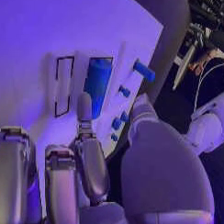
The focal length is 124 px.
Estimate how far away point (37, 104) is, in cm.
11.3
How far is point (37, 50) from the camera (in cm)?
8.5
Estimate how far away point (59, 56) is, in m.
0.105
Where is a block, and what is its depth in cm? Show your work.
Position in the image: (97, 83)
Opposite edges: (84, 84), (107, 89)
Apparent span = sqrt((107 - 84)^2 + (89 - 84)^2) = 24 px
Physical span: about 2.6 cm
Depth = focal length * physical span / apparent span = 124 * 2.6 / 24 = 13.4 cm
